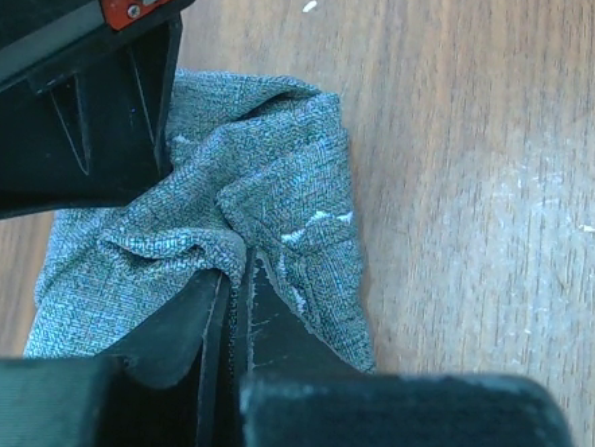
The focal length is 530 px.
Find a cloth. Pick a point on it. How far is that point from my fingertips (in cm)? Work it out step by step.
Where the fingertips would meet: pixel (240, 262), depth ~ 14.8 cm
Cloth: pixel (259, 178), depth ~ 15.7 cm
Ahead = object depth - fingertip depth = 15.7 - 14.8 = 0.9 cm
Right of the fingertips ~ 0.5 cm
Down from the fingertips ~ -2.3 cm
Distance = sqrt(ahead**2 + right**2 + down**2) = sqrt(0.9**2 + 0.5**2 + (-2.3)**2) = 2.5 cm
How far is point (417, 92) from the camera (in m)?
0.167
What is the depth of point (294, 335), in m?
0.086
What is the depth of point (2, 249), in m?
0.186
